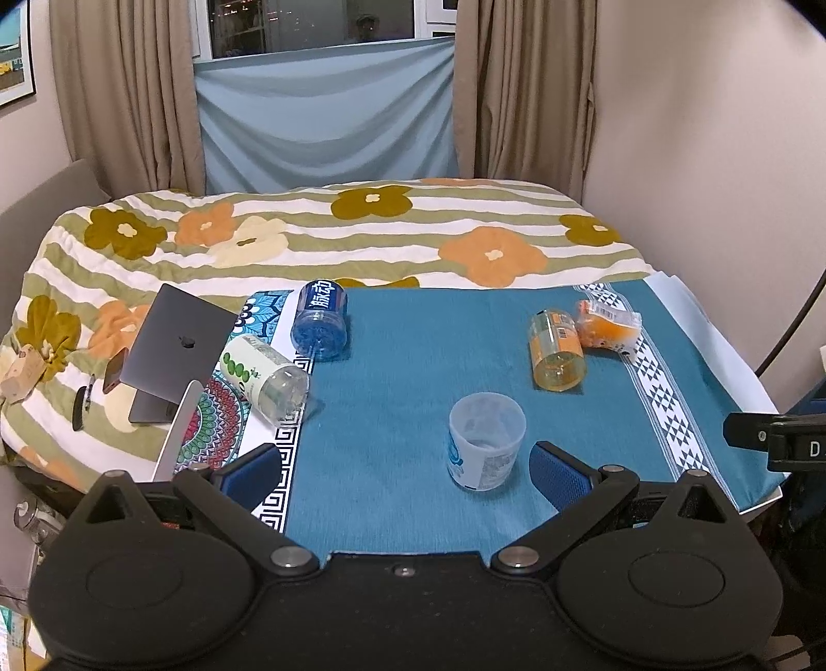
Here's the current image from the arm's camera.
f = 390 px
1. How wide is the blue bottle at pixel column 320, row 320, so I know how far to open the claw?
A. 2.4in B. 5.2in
A
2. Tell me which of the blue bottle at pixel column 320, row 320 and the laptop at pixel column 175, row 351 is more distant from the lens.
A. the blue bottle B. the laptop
B
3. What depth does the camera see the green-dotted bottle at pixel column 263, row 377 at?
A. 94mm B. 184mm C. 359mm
C
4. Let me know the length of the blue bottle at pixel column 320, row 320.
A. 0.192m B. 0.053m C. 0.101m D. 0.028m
C
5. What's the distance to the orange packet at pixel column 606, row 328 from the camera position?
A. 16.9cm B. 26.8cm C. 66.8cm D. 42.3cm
D
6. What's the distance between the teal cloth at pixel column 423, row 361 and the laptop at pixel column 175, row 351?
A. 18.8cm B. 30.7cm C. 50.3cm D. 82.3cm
C
